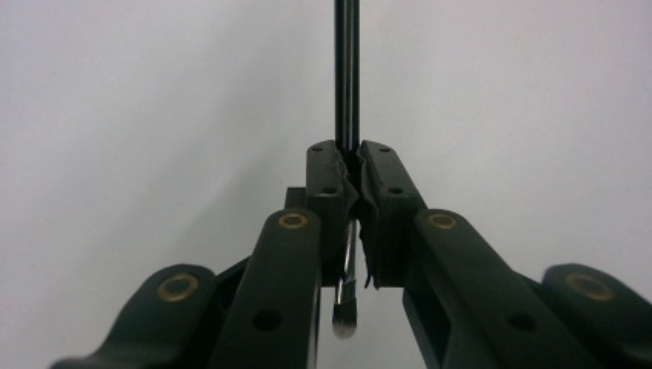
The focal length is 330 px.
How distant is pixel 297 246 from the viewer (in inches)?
2.77

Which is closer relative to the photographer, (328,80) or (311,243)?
(311,243)

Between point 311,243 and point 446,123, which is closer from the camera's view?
point 311,243

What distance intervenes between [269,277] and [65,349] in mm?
135

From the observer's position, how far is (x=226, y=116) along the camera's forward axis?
154 millimetres

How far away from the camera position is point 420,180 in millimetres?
159

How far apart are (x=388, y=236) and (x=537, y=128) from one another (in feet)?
0.428

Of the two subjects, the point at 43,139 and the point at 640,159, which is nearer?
the point at 43,139

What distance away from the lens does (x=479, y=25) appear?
6.71 inches

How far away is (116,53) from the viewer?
0.500 ft

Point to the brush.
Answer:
[348, 77]

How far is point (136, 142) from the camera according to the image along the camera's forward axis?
0.149 meters

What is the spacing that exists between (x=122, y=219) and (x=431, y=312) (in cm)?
13.4

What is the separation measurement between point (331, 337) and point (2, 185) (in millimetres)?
157

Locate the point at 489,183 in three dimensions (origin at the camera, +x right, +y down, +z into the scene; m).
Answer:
(0.080, 0.000, 0.162)

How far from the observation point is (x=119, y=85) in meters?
0.151

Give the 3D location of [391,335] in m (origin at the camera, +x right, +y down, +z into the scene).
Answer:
(0.029, 0.068, 0.151)

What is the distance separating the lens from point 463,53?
0.168m
